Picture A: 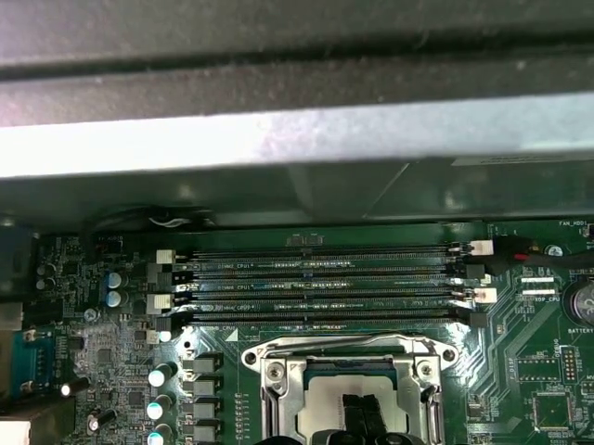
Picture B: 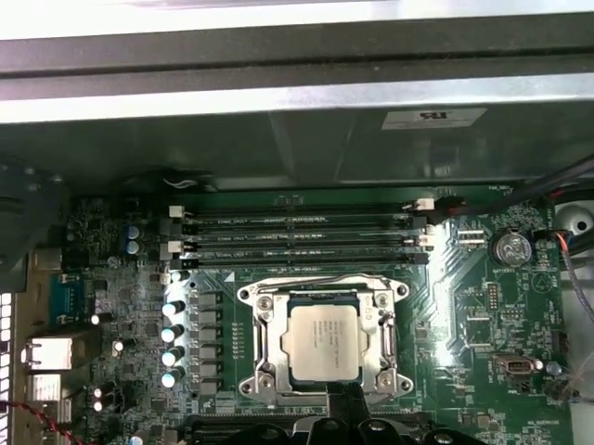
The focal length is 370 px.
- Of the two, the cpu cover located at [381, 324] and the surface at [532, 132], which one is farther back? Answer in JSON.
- {"value": "cpu cover located at [381, 324]"}
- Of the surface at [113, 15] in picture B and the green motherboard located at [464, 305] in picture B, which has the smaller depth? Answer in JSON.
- {"value": "surface at [113, 15] in picture B"}
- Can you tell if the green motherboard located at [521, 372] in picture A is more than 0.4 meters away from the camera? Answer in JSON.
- {"value": false}
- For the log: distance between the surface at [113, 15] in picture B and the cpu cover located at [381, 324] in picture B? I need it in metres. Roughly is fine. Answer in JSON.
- {"value_m": 0.19}
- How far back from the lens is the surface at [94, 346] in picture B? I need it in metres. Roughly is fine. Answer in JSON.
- {"value_m": 0.22}
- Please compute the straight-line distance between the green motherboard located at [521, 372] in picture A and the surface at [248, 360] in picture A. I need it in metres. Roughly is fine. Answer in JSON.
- {"value_m": 0.13}
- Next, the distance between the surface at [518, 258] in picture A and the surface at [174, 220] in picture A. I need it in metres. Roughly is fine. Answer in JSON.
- {"value_m": 0.15}
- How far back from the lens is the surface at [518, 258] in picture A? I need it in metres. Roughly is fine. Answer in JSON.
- {"value_m": 0.15}
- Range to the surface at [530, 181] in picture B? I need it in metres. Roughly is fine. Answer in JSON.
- {"value_m": 0.22}
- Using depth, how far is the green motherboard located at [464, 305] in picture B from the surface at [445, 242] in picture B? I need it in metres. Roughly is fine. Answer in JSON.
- {"value_m": 0.04}
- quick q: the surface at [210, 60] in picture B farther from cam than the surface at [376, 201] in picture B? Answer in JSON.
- {"value": false}
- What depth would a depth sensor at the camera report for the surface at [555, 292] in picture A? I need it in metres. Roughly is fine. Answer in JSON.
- {"value_m": 0.17}
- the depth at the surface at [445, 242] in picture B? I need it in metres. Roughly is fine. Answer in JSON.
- {"value_m": 0.22}
